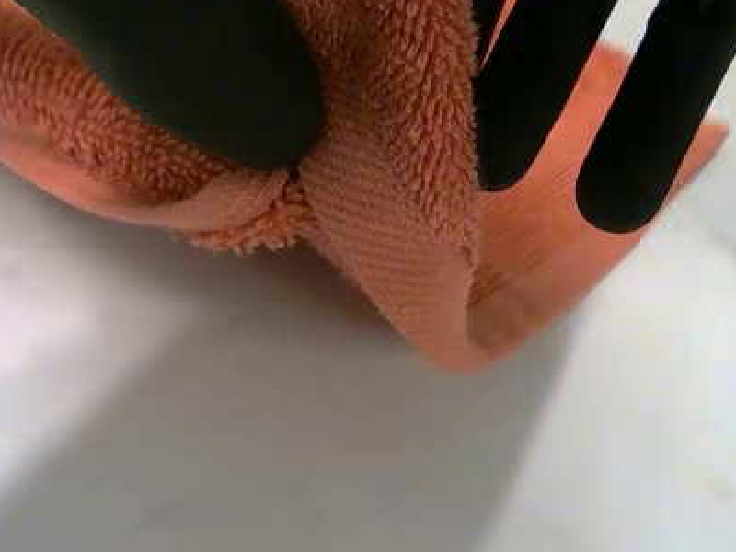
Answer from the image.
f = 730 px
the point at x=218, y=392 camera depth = 6.0 inches
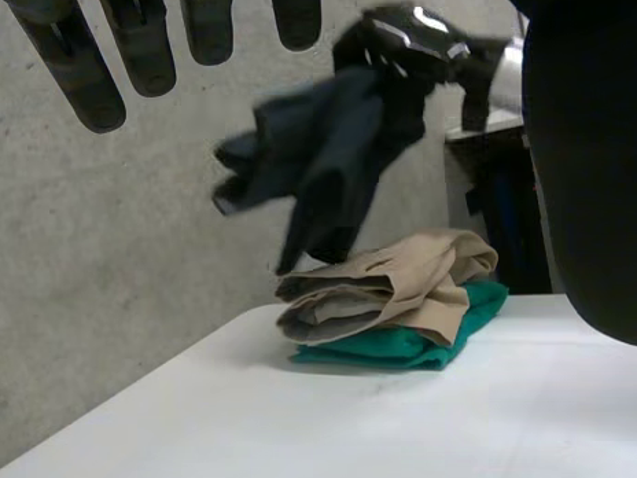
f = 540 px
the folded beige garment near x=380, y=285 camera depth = 21.7 inches
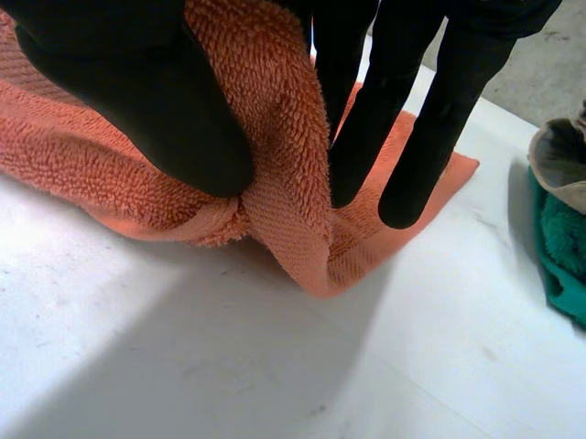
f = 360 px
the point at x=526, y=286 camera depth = 8.6 inches
